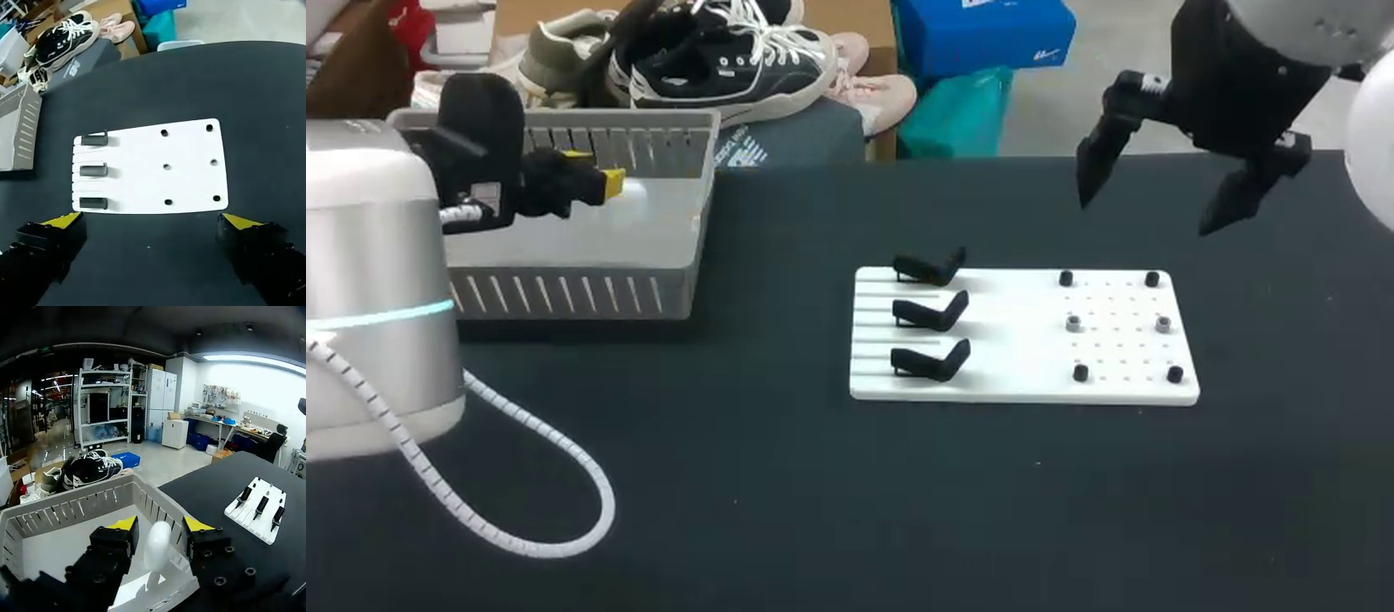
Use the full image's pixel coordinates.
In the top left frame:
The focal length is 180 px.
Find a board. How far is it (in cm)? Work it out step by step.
Location: (148, 165)
Opposite edges: (144, 126), (151, 213)
Apparent size = √((151 - 144)² + (213 - 126)²) = 87 px
True size ≈ 15.9 cm
Distance from the camera = focal length × true size / apparent size = 180 × 15.9 / 87 = 32.9 cm
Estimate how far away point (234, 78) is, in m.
0.33
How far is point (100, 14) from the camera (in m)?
0.86
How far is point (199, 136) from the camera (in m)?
0.31
